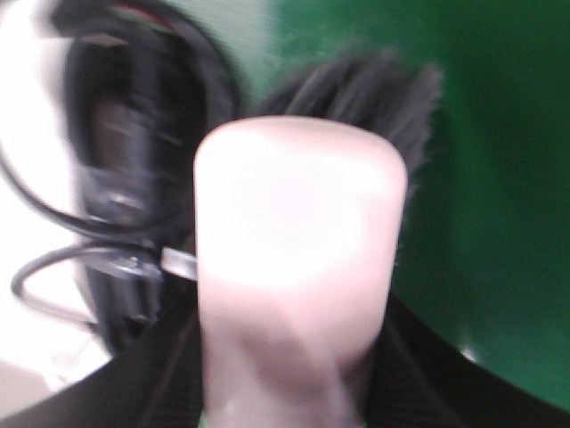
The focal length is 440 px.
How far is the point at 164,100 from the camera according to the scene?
14.5 centimetres

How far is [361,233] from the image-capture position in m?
0.088

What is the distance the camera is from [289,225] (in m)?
0.087

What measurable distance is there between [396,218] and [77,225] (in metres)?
0.126

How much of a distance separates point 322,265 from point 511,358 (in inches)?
4.39

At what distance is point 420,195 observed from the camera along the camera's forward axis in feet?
0.499

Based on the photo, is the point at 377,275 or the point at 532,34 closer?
the point at 377,275

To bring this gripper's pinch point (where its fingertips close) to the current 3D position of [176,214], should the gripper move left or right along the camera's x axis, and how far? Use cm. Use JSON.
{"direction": "left", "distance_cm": 3.9}

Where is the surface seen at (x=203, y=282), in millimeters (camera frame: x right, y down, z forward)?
(-18, 18, 97)

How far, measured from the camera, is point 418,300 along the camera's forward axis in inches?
6.27

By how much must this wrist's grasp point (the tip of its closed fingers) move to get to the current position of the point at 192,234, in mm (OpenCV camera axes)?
(-34, -17, 41)

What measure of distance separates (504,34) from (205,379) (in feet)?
0.426

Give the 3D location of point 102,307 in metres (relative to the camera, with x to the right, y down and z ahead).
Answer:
(-0.072, 0.042, 0.175)

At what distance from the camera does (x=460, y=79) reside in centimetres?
14.2

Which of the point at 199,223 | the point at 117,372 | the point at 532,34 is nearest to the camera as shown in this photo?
the point at 117,372

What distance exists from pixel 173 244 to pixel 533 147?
125mm

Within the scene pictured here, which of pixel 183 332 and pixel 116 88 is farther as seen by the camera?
pixel 116 88

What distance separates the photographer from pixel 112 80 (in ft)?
0.484

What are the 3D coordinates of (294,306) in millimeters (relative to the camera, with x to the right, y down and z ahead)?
(2, 22, 90)

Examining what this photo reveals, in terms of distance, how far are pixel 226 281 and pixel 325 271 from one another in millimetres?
21

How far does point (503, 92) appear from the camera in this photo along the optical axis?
14.0 centimetres

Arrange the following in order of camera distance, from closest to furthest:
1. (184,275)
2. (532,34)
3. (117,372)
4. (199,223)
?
(117,372)
(199,223)
(532,34)
(184,275)

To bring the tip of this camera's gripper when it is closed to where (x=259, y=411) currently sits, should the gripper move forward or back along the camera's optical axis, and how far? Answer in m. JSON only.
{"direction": "back", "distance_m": 0.021}

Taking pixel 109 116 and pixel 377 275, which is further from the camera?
pixel 109 116

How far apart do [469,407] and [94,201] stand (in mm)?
135

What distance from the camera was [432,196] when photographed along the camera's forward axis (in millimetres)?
151

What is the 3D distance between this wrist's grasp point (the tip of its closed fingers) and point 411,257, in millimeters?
57
